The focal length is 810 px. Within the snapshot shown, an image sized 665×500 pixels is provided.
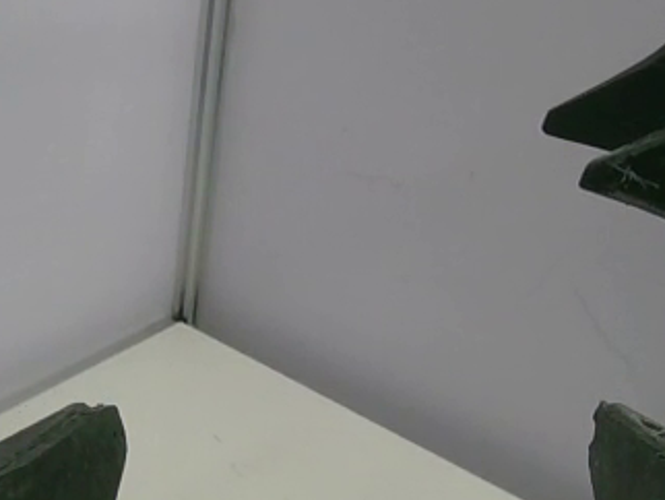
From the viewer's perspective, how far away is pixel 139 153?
994 mm

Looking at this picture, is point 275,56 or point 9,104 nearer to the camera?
point 9,104

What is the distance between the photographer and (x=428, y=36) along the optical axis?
89.2cm

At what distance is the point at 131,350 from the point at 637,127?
0.78 m

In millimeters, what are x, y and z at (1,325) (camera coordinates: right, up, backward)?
(-367, -84, -898)

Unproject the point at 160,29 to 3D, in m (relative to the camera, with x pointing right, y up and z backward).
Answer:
(-0.197, 0.250, -0.954)

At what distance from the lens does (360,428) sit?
3.260ft

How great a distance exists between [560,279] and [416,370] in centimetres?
22.8

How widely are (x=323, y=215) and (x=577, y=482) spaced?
44.7 centimetres

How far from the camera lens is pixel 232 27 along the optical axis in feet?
3.35

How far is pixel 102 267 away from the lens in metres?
1.01

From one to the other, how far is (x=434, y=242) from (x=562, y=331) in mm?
179

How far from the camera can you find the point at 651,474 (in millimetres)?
113

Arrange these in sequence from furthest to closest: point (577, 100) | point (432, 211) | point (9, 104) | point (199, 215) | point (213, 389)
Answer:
point (199, 215) → point (213, 389) → point (432, 211) → point (9, 104) → point (577, 100)

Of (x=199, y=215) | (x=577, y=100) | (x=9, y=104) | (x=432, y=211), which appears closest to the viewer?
(x=577, y=100)

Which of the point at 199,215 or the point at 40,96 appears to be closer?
the point at 40,96

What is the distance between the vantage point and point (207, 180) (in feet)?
3.60

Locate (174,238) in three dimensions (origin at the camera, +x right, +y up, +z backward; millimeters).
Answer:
(-214, 14, -1112)

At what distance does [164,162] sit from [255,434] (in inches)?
14.23

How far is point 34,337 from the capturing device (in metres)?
0.95

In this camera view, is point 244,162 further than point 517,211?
Yes

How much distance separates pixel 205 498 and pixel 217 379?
0.715 ft

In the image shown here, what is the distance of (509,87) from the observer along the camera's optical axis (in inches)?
33.86
